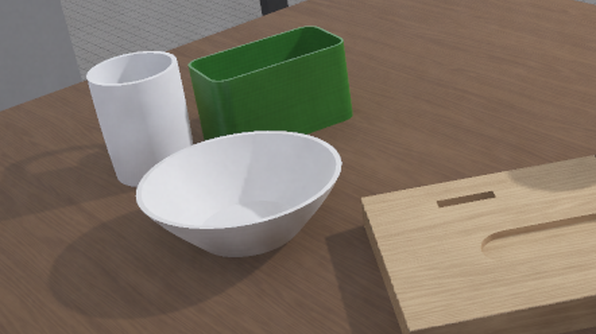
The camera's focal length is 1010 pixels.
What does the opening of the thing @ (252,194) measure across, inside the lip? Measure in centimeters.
14.3
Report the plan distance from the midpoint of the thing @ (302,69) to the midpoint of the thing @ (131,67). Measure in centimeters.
11.9
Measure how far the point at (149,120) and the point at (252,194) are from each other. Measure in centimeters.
10.6
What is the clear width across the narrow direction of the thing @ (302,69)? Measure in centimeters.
6.5
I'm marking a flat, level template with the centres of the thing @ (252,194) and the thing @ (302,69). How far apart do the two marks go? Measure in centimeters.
18.4
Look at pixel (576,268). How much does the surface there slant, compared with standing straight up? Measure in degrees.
90
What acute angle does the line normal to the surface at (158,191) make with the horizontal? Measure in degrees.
36
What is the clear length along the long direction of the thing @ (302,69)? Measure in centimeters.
12.5
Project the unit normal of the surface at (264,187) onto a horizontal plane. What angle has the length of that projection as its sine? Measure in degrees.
48
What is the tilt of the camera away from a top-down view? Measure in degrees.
64
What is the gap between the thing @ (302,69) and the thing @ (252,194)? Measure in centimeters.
5.3
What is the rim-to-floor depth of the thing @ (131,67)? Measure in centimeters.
8.7
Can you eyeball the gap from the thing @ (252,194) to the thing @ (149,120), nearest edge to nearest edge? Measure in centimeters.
4.3
